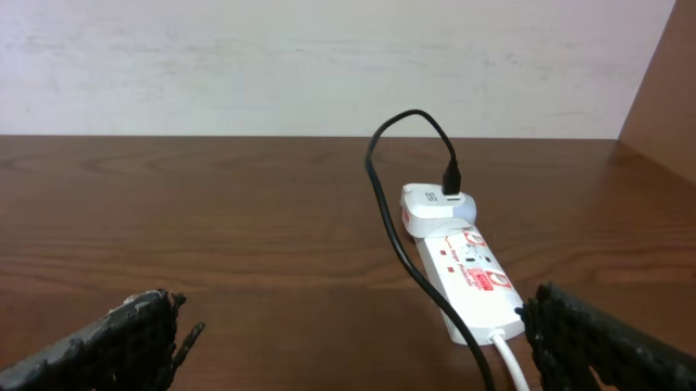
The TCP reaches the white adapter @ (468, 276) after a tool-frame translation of 0.104 metres to the right, 0.118 metres down and 0.173 metres forward.
